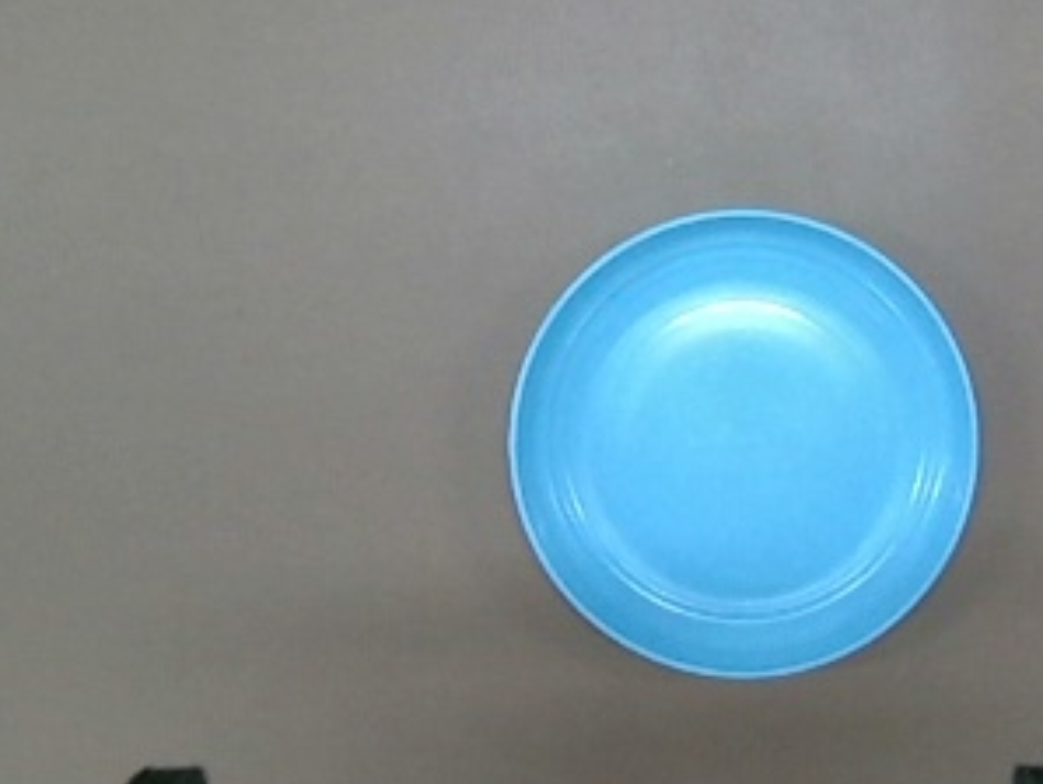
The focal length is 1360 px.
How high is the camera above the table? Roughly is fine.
~0.59 m.

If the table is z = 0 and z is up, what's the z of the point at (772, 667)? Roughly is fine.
~0.02 m.

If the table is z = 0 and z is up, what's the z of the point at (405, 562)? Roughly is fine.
~0.00 m.

